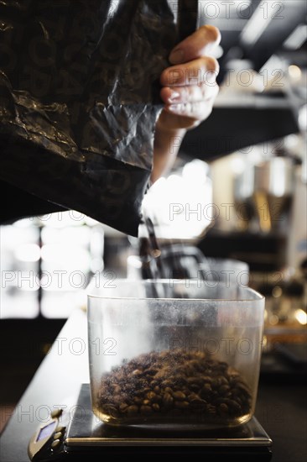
From the lens, the pile of coffee bean is about 77.5 centimetres away.
Judging by eye, the clear plastic container is 78.4 centimetres from the camera.
Seen from the camera, pixel (41, 170) lies at a depth of 75.6 centimetres.
Measured in 3D, the distance from the pile of coffee bean located at (174, 388) to the clear plastic container located at (174, 352) is 3.4 centimetres.
The distance from the camera to pixel (117, 183) is 77.1 centimetres.
Pixel (139, 359) is at a depth of 78.8 centimetres.
Pixel (139, 359) and pixel (117, 183) are 17.3 centimetres apart.
